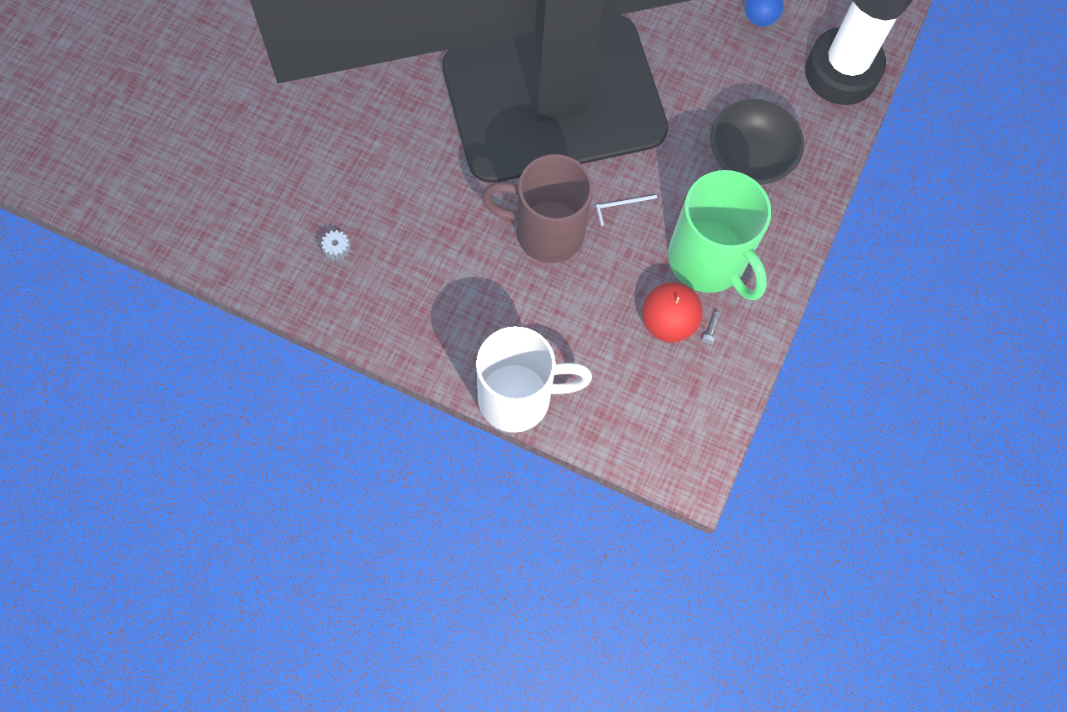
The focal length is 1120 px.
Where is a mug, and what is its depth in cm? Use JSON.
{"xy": [518, 376], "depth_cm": 110.9}
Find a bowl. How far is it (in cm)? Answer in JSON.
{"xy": [757, 140], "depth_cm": 120.4}
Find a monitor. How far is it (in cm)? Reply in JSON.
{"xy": [493, 71], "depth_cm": 121.4}
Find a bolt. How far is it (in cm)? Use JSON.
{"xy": [708, 336], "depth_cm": 112.1}
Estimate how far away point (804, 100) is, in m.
1.23
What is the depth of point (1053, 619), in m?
1.81
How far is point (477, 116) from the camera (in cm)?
119.5
